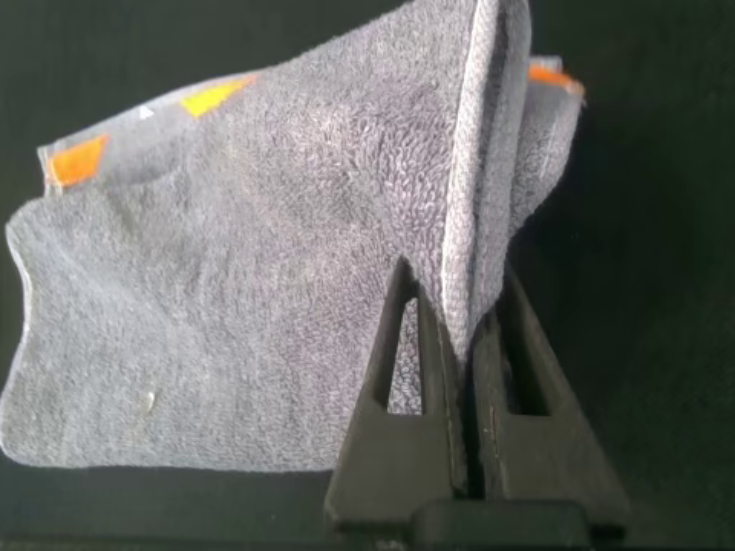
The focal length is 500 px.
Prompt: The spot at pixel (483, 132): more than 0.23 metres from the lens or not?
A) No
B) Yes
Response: A

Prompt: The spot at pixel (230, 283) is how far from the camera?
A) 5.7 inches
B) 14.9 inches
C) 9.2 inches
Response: C

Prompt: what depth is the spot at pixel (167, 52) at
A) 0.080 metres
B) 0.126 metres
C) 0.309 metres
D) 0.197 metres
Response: C

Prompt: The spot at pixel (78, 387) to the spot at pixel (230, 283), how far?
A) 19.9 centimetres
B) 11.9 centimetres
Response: B

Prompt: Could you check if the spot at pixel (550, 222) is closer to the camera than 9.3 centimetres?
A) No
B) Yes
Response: A

